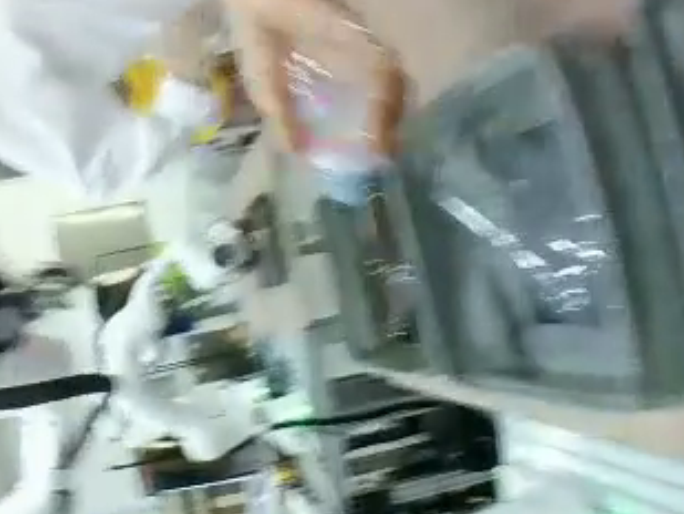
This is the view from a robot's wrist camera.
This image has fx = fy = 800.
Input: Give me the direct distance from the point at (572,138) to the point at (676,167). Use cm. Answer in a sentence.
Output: Going straight from the point at (572,138) to the point at (676,167) covers 7.4 centimeters.
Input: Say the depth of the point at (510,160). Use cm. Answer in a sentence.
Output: The point at (510,160) lies at roughly 65.5 centimeters from the camera.
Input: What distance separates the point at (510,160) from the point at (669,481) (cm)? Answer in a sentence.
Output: From the point at (510,160) to the point at (669,481) it is 36.6 centimeters.
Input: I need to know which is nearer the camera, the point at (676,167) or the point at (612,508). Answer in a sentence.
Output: Comparing how far the point at (676,167) and the point at (612,508) are from the camera, the nearer is the point at (676,167).
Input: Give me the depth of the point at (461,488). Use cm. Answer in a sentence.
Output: The point at (461,488) appears at a camera distance of 239.3 centimeters.
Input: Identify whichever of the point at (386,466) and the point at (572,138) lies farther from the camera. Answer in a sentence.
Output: Of the point at (386,466) and the point at (572,138), the camera is farther from the point at (386,466).
